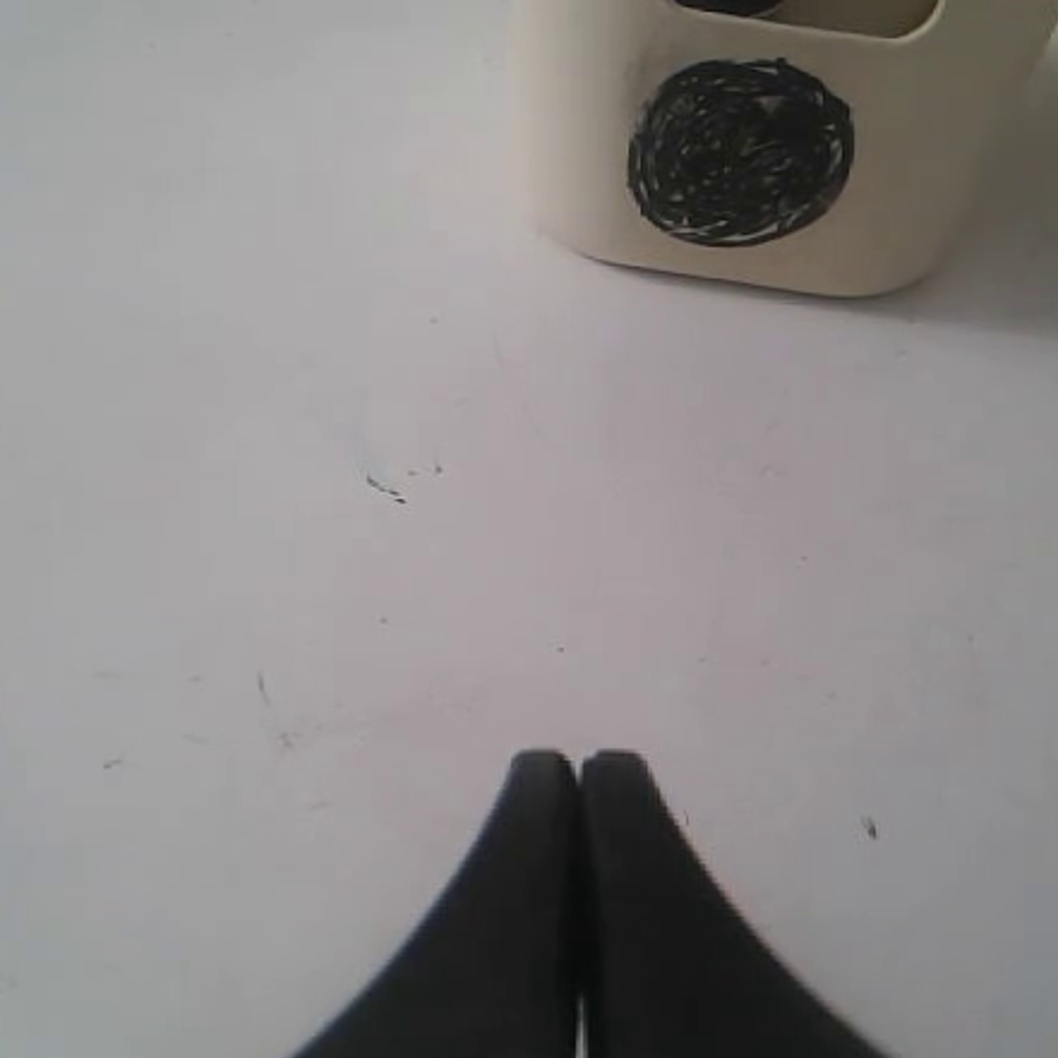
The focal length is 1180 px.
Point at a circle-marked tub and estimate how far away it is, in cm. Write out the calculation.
Location: (924, 195)
Edge pixels: (524, 149), (984, 149)
Apparent size = 984 - 524 = 460 px
Actual size ≈ 11.0 cm
Distance from the camera = focal length × actual size / apparent size = 1180 × 11.0 / 460 = 28.2 cm
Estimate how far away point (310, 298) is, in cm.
30.8
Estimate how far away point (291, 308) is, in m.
0.305
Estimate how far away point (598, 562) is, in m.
0.256
